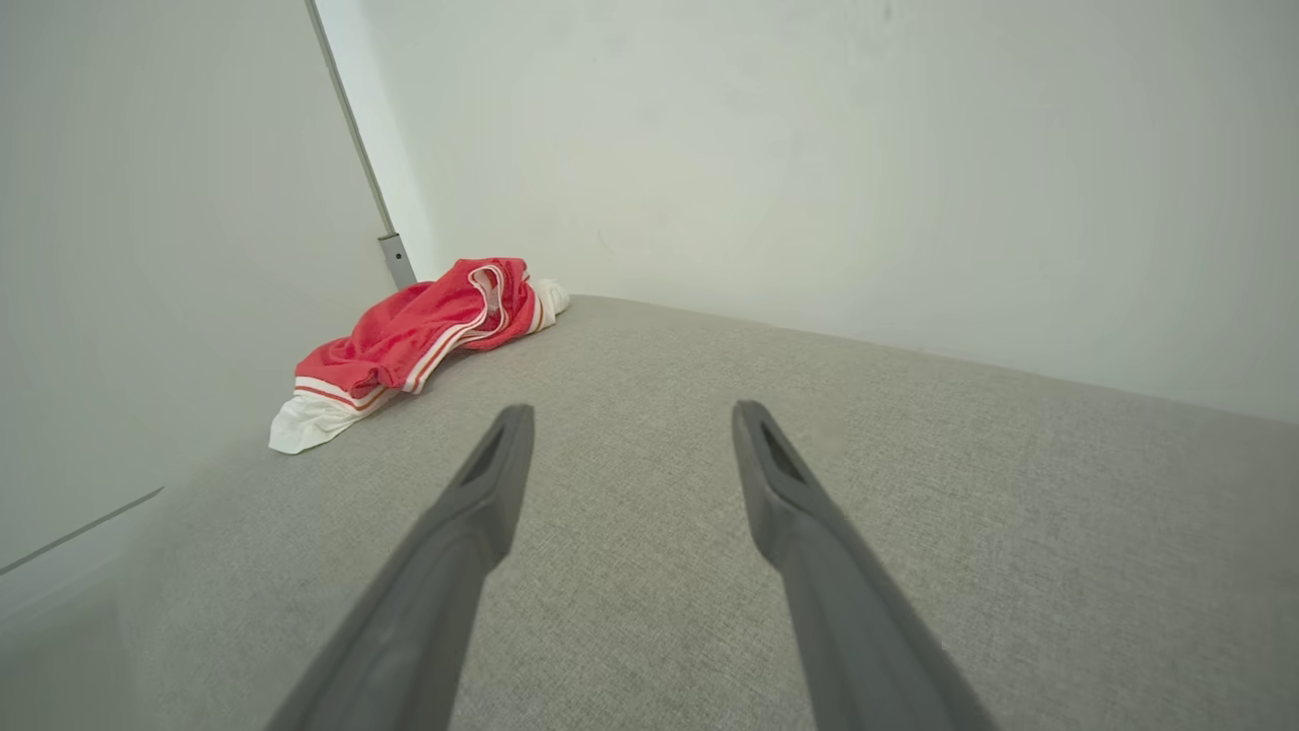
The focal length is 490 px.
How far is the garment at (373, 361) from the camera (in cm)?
43.7
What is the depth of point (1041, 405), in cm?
28.3
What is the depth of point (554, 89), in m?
0.682
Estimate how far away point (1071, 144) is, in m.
0.376
